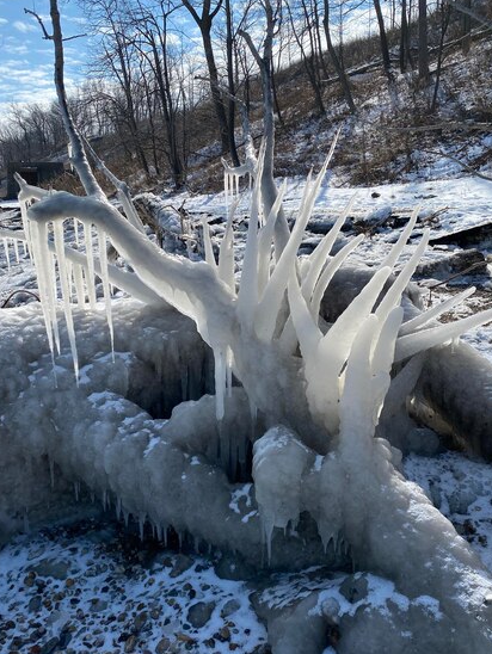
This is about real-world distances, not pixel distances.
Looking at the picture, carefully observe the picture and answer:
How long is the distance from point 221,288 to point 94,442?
1.25 m

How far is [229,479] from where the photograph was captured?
11.1ft

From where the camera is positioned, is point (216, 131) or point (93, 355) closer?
point (93, 355)

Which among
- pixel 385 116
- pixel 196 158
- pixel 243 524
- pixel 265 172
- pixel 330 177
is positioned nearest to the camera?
pixel 243 524

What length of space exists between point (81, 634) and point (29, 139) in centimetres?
7169

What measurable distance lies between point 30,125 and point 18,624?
253 feet

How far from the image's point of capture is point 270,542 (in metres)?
2.81

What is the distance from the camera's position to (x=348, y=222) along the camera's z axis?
9953 millimetres

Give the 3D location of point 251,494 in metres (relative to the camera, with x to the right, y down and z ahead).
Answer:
(0.03, 0.97, 3.03)

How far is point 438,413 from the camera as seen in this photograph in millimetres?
4111

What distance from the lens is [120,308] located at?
4.25m

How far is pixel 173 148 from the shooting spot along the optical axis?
62.9 feet

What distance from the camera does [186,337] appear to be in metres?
3.95

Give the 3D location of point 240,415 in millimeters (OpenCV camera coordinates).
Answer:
(-35, 559, 3284)

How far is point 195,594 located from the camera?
112 inches

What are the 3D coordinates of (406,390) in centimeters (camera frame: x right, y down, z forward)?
(114, 45, 375)

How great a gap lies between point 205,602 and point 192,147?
3095 cm

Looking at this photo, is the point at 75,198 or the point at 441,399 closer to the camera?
the point at 75,198

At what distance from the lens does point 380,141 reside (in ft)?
60.8

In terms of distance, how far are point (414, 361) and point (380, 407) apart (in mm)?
957

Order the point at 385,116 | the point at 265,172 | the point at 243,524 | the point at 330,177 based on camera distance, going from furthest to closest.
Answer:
1. the point at 385,116
2. the point at 330,177
3. the point at 265,172
4. the point at 243,524

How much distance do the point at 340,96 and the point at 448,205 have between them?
709 inches

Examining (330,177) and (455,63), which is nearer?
(330,177)
